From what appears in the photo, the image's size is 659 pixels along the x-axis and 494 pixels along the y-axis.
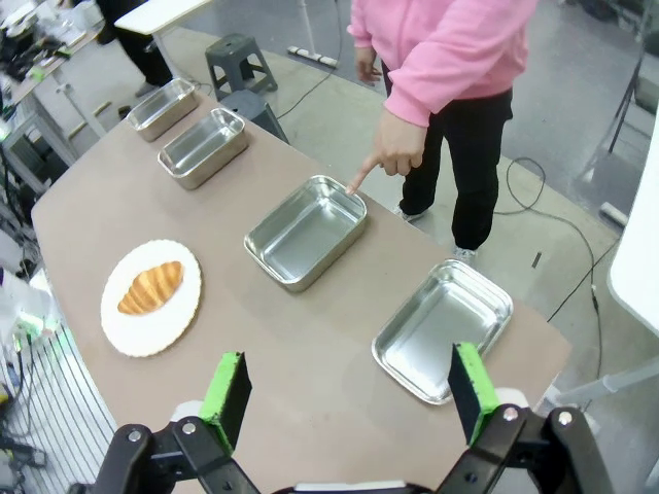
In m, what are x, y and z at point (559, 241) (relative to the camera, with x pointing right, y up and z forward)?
(1.070, 0.064, 1.499)

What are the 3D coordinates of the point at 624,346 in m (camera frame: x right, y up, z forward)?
(1.277, -0.396, 1.208)

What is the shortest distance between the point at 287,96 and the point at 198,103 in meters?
1.593

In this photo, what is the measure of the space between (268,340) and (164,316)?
0.633 feet

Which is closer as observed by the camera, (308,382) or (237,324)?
(308,382)

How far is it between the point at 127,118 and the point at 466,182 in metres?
1.033

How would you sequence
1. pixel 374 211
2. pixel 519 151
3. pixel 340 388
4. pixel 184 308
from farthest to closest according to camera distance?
pixel 519 151
pixel 374 211
pixel 184 308
pixel 340 388

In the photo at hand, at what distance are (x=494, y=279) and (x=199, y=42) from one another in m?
3.296

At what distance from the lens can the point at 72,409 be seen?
677mm

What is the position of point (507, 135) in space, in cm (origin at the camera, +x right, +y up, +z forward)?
(99.8, 67.4, 185.0)

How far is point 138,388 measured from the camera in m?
0.540

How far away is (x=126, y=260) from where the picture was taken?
2.140 ft

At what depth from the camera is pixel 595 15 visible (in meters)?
2.481

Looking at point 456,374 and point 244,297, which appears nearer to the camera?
point 456,374

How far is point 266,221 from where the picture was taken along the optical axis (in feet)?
1.969

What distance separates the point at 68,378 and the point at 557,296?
175.8cm

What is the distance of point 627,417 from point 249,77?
2.979m

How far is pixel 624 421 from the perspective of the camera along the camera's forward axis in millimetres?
1064

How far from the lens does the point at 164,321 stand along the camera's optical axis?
1.902 ft

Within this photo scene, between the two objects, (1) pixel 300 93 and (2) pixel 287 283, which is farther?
(1) pixel 300 93

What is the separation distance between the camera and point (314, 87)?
2310mm

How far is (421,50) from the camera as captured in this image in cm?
49.4

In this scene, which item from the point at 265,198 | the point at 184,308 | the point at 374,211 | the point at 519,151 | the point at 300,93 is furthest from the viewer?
the point at 300,93
